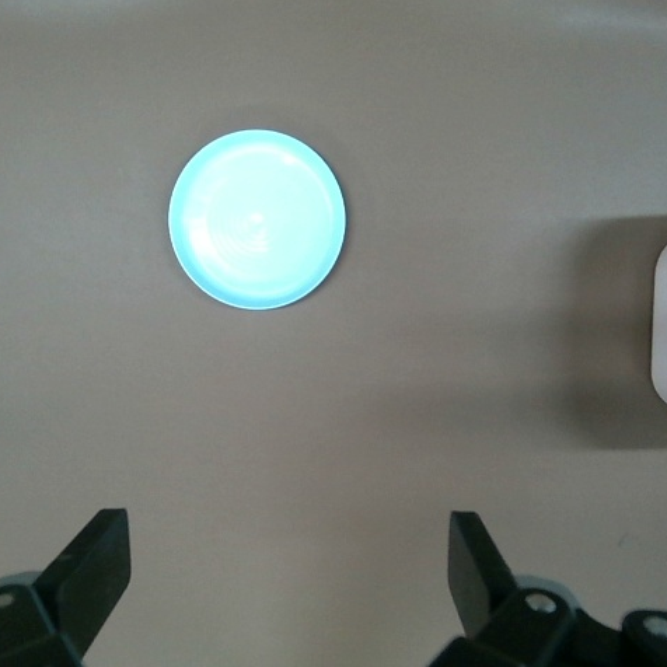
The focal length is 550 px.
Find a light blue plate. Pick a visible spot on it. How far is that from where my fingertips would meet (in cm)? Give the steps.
Where the fingertips would meet: at (288, 542), depth ≈ 16.4 cm
Light blue plate: at (257, 212), depth ≈ 58.0 cm
Ahead = object depth - fingertip depth = 58.0 - 16.4 = 41.6 cm
Right of the fingertips ≈ -5.9 cm
Down from the fingertips ≈ -19.5 cm
Total distance = √(ahead² + right² + down²) = √(41.6² + (-5.9)² + (-19.5)²) = 46.3 cm
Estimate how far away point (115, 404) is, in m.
0.612
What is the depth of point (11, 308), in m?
0.600
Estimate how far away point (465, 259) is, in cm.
58.9
